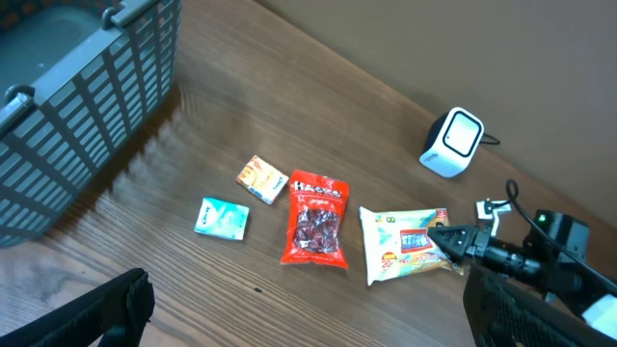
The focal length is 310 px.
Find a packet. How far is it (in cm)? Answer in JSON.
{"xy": [401, 251], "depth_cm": 56.2}
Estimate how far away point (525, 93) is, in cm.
61.1
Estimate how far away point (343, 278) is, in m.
0.54
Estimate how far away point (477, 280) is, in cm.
9.0
